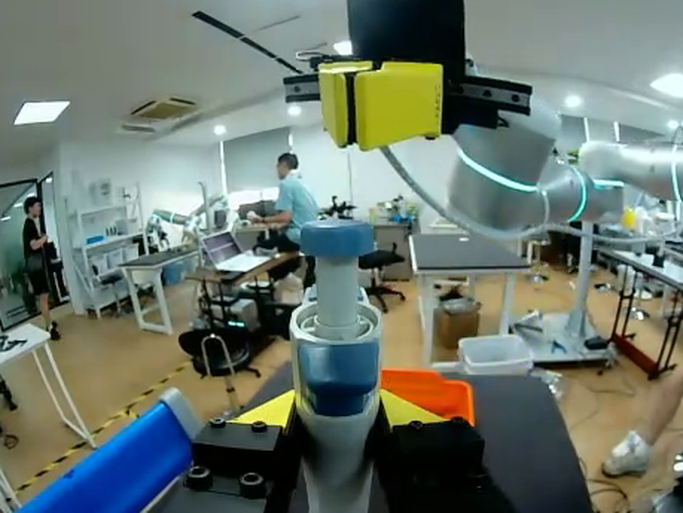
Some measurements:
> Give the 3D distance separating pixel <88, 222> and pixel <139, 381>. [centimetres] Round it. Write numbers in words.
Three hundred one centimetres
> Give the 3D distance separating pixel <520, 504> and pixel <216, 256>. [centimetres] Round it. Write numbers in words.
Two hundred twenty-one centimetres
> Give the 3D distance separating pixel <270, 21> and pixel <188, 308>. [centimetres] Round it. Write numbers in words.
Three hundred twenty-three centimetres
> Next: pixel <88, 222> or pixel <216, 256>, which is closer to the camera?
Pixel <216, 256>
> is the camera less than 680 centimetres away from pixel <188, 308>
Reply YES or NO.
YES
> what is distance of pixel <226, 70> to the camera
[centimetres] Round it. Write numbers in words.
Two hundred seventy-three centimetres
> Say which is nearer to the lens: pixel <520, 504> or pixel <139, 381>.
Pixel <520, 504>
